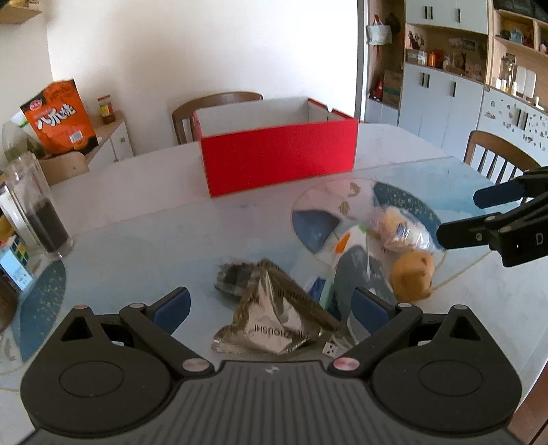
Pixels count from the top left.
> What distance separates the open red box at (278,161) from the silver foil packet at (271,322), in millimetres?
288 millimetres
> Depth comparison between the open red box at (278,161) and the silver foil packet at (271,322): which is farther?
the open red box
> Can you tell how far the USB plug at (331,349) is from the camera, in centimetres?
21.0 centimetres
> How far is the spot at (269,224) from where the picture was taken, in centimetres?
36.0 centimetres
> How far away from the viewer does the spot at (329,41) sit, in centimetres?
107.9 centimetres
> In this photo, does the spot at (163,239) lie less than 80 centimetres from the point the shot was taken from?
yes
